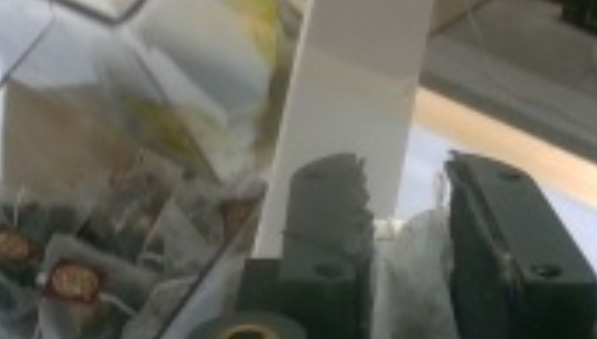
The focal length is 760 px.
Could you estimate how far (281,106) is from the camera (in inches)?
9.37

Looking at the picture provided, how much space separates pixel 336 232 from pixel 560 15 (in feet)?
7.437

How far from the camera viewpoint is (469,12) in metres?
2.145

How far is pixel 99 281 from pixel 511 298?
23.3 cm

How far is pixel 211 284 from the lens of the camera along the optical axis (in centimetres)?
24.7

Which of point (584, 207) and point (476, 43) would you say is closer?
point (584, 207)

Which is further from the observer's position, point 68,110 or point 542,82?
point 542,82

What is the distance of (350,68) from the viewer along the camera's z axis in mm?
254

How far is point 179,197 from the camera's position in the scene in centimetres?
32.0

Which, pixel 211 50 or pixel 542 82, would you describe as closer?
pixel 211 50

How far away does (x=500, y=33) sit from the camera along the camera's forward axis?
207.1cm

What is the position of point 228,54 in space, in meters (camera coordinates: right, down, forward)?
(-0.019, -0.031, 0.208)

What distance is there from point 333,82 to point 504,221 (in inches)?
6.58

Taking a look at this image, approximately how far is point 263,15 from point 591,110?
173.3 centimetres

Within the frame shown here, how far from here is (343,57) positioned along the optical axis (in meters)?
0.246

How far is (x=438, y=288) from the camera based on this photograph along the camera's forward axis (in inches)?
3.59

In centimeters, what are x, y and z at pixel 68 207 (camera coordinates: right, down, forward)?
(-9.5, 1.6, 32.1)

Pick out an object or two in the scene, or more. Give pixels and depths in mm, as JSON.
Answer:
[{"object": "white tea bag", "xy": [399, 323], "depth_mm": 89}]
